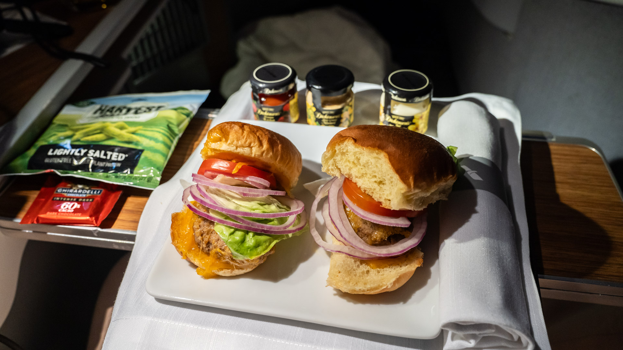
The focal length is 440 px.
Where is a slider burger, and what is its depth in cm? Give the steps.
Location: (379, 204)
Opposite edges: (354, 293), (400, 127)
Span in the image = √((400 - 354)² + (293 - 127)²) = 172 px
True span ≈ 10.9 cm
Distance = focal length · true span / span in the image = 440 · 10.9 / 172 = 27.9 cm
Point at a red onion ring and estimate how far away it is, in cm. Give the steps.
Location: (237, 223)
Opposite edges: (182, 200), (299, 230)
Span in the image = √((299 - 182)² + (230 - 200)²) = 121 px
True span ≈ 8.0 cm
Distance = focal length · true span / span in the image = 440 · 8.0 / 121 = 29.1 cm
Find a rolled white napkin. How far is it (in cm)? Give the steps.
Location: (478, 240)
Opposite edges: (467, 102), (488, 347)
Span in the image = √((488 - 467)² + (347 - 102)²) = 246 px
True span ≈ 14.9 cm
Distance = focal length · true span / span in the image = 440 · 14.9 / 246 = 26.7 cm
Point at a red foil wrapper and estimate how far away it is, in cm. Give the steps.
Location: (72, 203)
Opposite edges: (23, 215), (118, 197)
Span in the image = √((118 - 23)² + (215 - 197)²) = 97 px
True span ≈ 7.6 cm
Distance = focal length · true span / span in the image = 440 · 7.6 / 97 = 34.5 cm
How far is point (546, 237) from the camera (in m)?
0.31
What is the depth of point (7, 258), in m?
0.34
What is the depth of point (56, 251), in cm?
35.3
